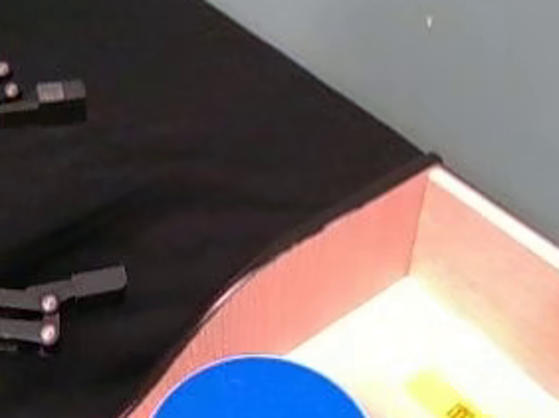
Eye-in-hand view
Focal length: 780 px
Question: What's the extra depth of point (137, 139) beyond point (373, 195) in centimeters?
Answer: Roughly 23.8 cm

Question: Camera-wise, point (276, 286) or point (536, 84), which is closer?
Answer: Point (276, 286)

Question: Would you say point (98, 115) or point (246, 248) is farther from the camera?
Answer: Point (98, 115)

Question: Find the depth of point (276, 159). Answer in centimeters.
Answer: Roughly 48.0 cm

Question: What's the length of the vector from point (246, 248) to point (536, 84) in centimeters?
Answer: Roughly 17.2 cm

